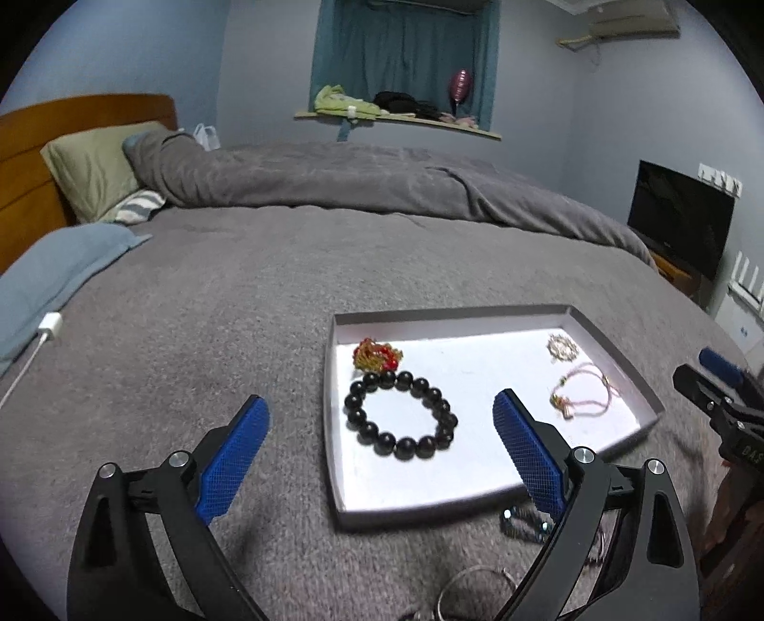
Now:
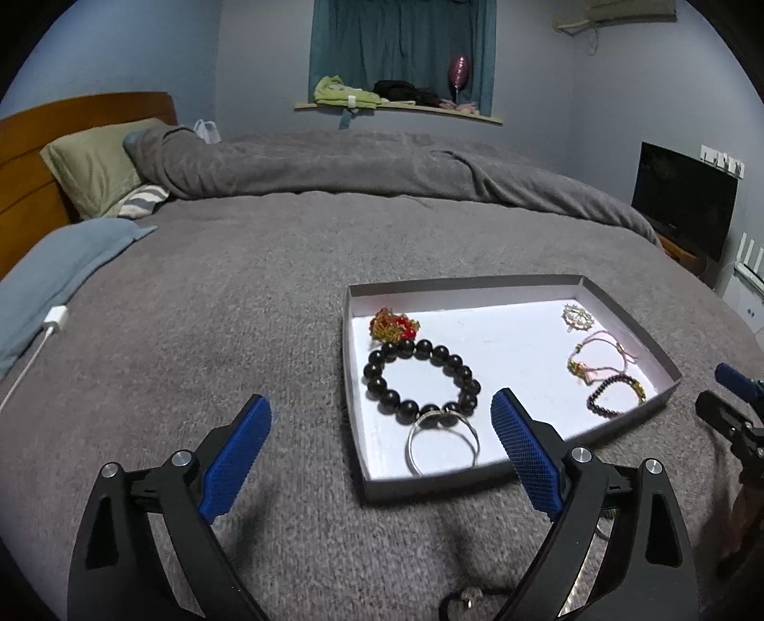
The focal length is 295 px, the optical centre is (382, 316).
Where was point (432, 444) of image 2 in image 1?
[407, 476]
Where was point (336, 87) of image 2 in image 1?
[336, 97]
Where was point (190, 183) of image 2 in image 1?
[187, 191]
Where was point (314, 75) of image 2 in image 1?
[316, 84]
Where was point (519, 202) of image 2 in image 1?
[513, 222]
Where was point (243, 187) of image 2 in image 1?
[238, 199]
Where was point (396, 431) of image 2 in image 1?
[373, 462]
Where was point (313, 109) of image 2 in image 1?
[313, 118]
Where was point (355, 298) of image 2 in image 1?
[340, 326]
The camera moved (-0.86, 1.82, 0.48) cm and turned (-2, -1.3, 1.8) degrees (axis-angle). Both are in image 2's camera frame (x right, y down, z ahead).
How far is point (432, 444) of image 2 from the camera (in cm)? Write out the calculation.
Match in image 1: (407, 476)
Lens distortion: too large to triangulate
Estimated depth: about 17.4 cm
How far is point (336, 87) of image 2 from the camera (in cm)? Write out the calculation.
Match in image 1: (336, 97)
Lens distortion: too large to triangulate
Estimated depth: about 169.9 cm
